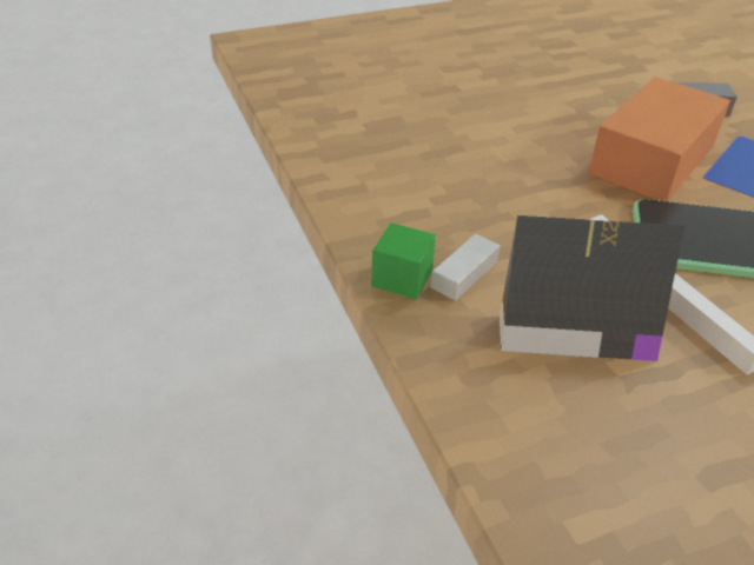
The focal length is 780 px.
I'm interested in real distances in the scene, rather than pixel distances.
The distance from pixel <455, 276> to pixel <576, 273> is 83 mm.
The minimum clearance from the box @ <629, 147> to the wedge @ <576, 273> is 143 mm.
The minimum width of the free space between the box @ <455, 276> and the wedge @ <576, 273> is 30 mm.
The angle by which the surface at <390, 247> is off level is 1°.
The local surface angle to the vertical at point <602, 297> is 20°.
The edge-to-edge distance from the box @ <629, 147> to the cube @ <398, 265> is 181 mm.
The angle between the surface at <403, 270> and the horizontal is 90°.
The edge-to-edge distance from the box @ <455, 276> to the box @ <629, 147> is 142 mm.
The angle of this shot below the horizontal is 42°.
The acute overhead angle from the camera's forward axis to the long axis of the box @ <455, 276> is 37°.
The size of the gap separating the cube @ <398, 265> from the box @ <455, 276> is 4 mm.
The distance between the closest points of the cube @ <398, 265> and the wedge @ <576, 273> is 54 mm.
